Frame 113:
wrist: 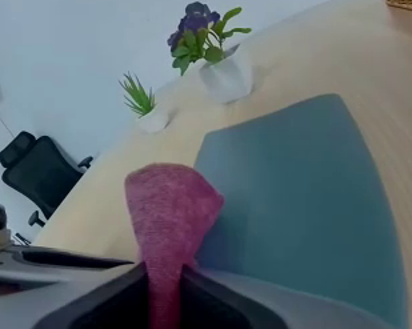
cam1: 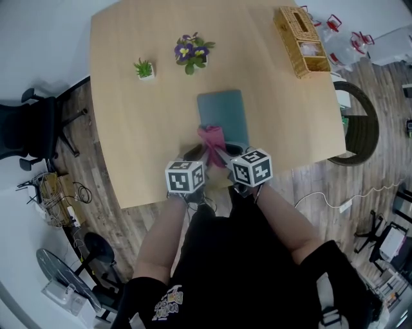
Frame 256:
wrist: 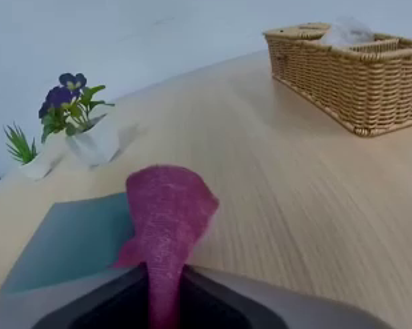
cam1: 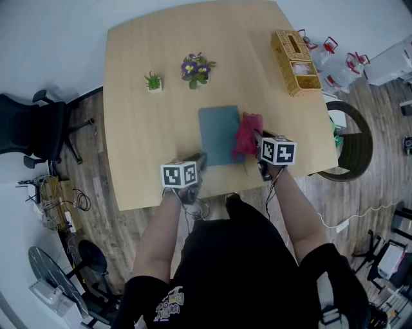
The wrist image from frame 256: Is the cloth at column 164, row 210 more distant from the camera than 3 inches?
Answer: yes
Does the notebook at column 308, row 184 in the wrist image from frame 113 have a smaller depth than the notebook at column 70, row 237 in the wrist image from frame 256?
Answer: yes
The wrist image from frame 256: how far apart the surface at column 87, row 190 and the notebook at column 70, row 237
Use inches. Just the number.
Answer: 4.2
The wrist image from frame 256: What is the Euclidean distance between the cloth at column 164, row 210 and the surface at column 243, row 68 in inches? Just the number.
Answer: 22.9
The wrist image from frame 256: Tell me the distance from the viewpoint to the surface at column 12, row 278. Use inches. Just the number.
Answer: 5.3
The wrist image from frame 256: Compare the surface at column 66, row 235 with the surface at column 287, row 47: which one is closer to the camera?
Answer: surface at column 66, row 235
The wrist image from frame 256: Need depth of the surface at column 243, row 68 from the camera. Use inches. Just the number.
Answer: 22.7
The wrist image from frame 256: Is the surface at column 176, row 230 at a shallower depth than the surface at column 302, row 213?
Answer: yes
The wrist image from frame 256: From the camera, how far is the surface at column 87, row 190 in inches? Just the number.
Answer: 10.4
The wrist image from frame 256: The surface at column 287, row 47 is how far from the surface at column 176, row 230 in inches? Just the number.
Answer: 13.8
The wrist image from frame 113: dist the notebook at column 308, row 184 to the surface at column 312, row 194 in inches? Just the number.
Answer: 0.4
